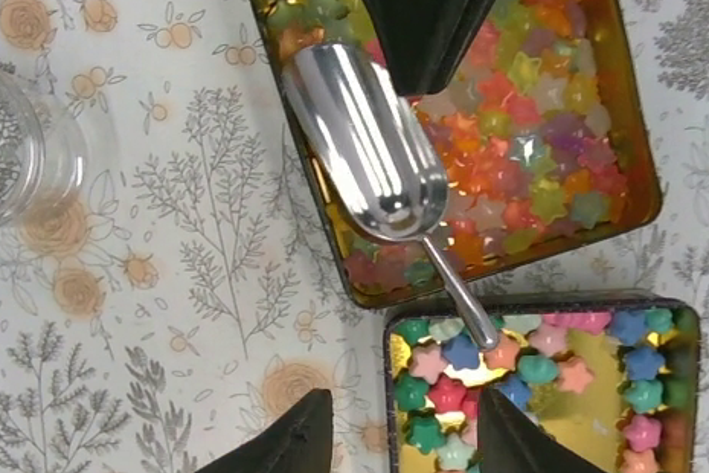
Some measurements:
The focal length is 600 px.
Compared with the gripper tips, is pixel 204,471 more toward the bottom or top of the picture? bottom
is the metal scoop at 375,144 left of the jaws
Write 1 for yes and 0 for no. 1
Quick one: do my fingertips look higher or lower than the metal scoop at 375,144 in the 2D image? lower
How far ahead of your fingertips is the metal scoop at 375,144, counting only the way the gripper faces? 17.0 centimetres
